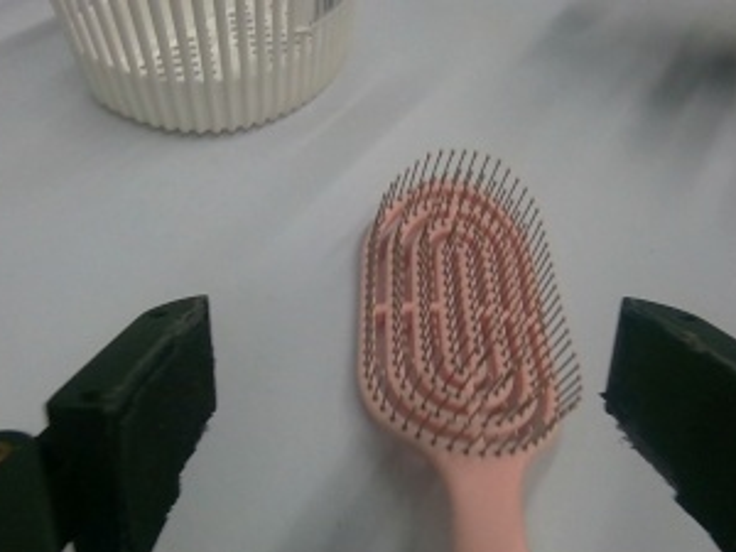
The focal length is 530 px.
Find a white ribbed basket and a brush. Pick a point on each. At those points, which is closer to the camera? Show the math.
White ribbed basket: pixel (249, 60), depth ≈ 22.7 cm
Brush: pixel (467, 366), depth ≈ 18.4 cm
Comparison: 18.4 < 22.7
Answer: brush
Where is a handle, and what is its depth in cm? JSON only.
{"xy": [489, 540], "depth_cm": 14.1}
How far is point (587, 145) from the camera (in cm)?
28.4
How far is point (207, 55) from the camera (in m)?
0.218
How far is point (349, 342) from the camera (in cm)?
20.1
